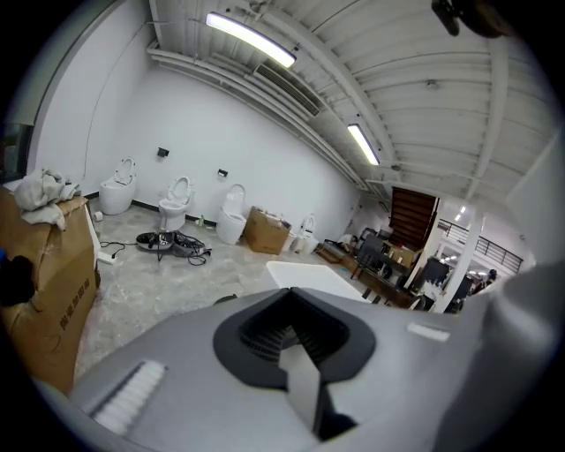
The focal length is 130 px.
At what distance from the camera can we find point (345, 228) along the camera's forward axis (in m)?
4.77

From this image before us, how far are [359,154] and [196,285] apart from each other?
3.98 metres

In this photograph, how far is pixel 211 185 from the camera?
219.6cm

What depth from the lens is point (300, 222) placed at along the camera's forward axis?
11.584ft

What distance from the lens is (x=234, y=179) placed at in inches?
93.15

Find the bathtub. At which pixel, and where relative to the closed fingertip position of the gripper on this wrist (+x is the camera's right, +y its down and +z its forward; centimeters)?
(309, 277), offset (19.9, 40.6, 99.8)

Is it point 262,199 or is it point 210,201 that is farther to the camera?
point 262,199

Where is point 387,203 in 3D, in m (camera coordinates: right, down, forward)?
(3.968, -0.841, 4.399)

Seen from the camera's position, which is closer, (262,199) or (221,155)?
(221,155)

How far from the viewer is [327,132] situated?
263.0 cm

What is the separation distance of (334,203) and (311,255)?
5.903 feet

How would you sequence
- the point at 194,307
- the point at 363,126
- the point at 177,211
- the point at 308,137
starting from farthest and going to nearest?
the point at 308,137
the point at 363,126
the point at 177,211
the point at 194,307

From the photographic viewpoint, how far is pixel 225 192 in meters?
2.37

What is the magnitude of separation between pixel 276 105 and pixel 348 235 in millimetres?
4240

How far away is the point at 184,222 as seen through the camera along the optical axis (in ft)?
6.35

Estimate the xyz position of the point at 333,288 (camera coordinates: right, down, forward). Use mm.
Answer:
(410, 547, 1052)

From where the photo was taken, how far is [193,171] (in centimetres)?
195.7

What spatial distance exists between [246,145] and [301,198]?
1743mm
